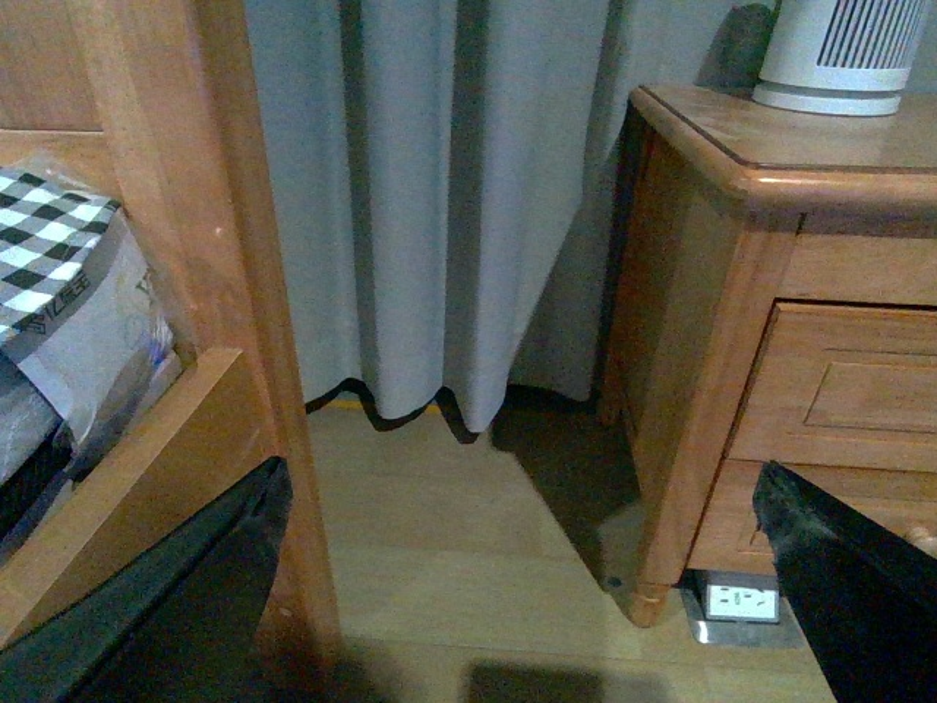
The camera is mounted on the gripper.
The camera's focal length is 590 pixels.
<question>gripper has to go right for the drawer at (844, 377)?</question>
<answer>Yes</answer>
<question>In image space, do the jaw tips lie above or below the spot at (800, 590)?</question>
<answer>Above</answer>
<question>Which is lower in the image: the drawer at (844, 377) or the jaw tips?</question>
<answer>The jaw tips</answer>
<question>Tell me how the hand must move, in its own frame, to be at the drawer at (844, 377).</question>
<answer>0.270 m to the right, 0.156 m down, 0.288 m forward</answer>
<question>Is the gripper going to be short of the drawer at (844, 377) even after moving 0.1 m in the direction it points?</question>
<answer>Yes</answer>
